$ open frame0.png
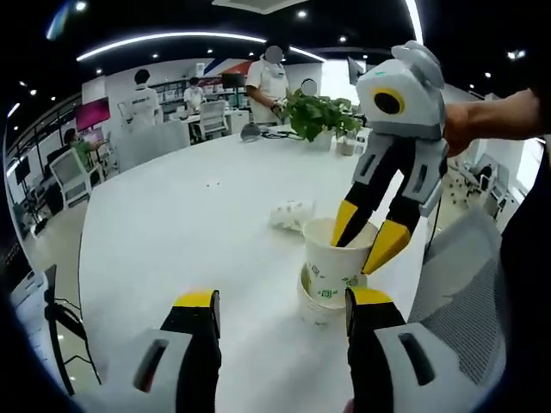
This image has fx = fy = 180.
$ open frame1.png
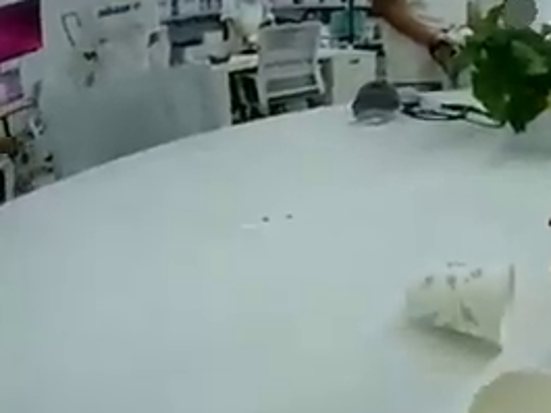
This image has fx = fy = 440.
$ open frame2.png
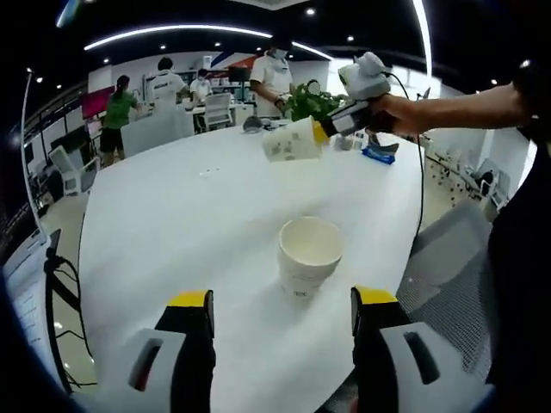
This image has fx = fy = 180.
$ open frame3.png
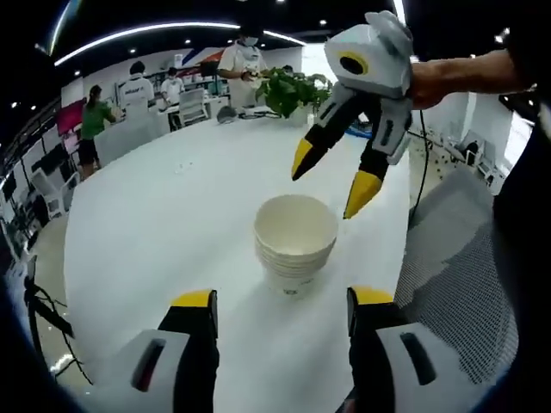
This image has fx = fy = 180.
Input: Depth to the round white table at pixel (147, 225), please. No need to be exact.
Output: About 0.30 m.
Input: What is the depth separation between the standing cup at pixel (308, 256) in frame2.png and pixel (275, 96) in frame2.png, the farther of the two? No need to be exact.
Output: Pixel (275, 96) in frame2.png is 1.22 m farther back.
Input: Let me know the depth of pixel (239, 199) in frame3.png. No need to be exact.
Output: I'd estimate 0.37 m.
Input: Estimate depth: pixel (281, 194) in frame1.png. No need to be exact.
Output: Estimated at 0.68 m.
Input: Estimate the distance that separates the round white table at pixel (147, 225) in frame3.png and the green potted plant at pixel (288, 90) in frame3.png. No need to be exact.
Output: Straight line: 0.70 m.
